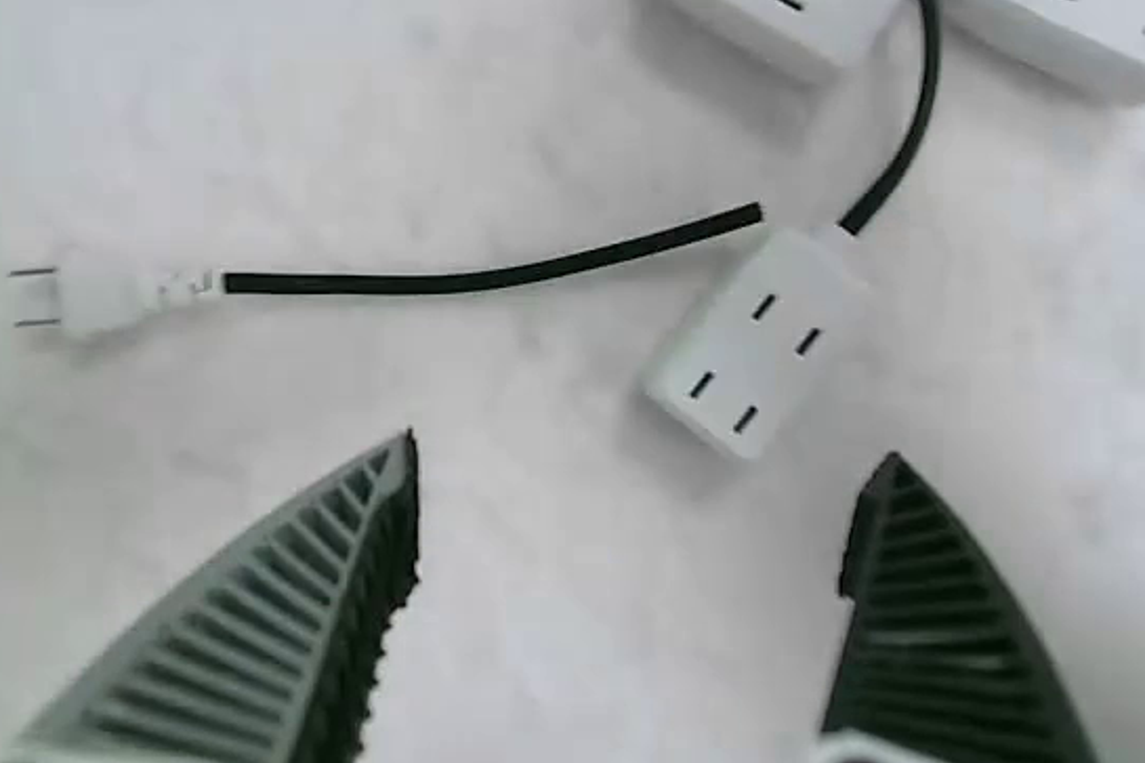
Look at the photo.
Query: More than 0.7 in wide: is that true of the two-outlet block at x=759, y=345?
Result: Yes.
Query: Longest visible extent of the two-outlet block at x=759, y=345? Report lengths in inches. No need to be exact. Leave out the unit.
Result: 2
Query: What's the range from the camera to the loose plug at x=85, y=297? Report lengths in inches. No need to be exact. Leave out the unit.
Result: 9
